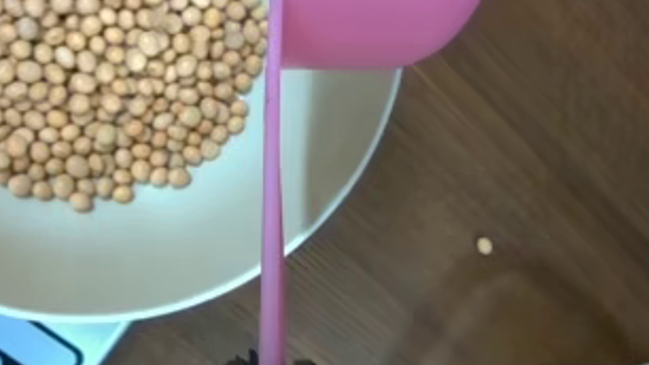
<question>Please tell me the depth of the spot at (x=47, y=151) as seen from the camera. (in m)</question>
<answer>about 0.209 metres</answer>
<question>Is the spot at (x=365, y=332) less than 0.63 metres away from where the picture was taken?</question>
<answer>yes</answer>
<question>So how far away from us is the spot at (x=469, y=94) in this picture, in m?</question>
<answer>about 0.328 metres</answer>
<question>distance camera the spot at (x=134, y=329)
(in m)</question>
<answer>about 0.272 metres</answer>
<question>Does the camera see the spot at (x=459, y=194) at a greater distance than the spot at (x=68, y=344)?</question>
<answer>yes</answer>
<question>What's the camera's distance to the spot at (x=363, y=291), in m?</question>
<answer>about 0.311 metres</answer>
